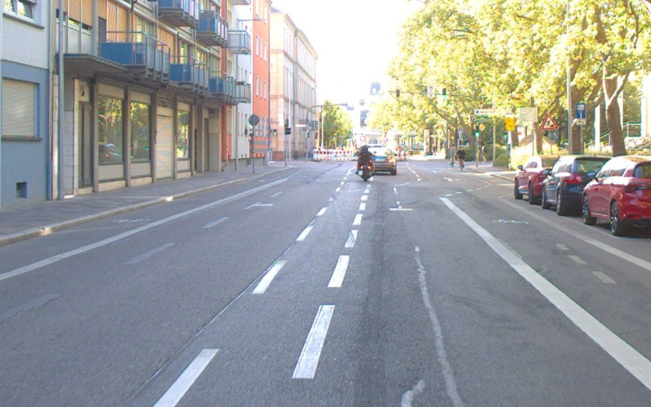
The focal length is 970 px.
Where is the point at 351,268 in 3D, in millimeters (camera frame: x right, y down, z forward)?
(351, 807, 12681)

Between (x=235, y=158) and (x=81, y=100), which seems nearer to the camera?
(x=81, y=100)

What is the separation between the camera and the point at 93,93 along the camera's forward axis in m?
30.7

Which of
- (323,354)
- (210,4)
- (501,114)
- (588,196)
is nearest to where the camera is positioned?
(323,354)

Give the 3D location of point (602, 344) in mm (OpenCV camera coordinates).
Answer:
(2247, 1090, 7808)

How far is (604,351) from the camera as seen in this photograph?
24.5 ft

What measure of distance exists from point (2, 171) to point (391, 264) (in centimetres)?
1319

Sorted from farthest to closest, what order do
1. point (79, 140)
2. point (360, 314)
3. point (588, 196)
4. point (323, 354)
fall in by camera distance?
point (79, 140) → point (588, 196) → point (360, 314) → point (323, 354)

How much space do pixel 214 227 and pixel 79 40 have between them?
1185 cm

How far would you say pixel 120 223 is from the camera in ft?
72.3

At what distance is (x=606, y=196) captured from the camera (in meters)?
19.2

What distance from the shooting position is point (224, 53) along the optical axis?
54976 mm

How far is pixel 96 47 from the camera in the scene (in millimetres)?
30822

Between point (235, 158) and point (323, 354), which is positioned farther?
point (235, 158)

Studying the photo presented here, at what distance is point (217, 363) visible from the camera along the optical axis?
7092 millimetres

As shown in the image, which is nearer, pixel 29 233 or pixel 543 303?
pixel 543 303

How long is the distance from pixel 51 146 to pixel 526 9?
3035cm

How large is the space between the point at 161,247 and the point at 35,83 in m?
11.1

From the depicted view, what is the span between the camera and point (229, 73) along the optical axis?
57837 millimetres

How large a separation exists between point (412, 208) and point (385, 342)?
57.5ft

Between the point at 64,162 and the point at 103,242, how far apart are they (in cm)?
1009

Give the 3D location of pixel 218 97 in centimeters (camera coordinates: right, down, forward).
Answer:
(-512, -482, 4690)

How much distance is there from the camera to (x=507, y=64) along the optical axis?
5634 centimetres
